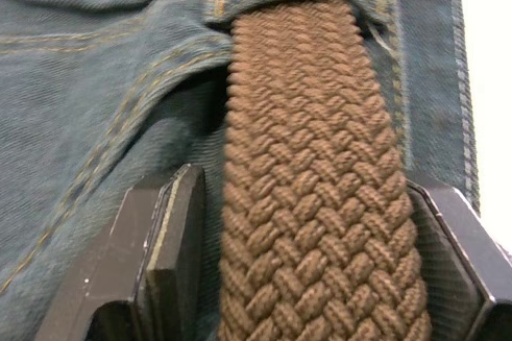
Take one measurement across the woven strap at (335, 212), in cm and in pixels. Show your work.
Physical size ≈ 3.1 cm
Opposite edges: (223, 212), (410, 212)
Size in pixels = 410 - 223 = 187 px
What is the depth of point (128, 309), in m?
0.06
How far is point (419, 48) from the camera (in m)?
0.12
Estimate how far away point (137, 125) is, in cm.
9.2
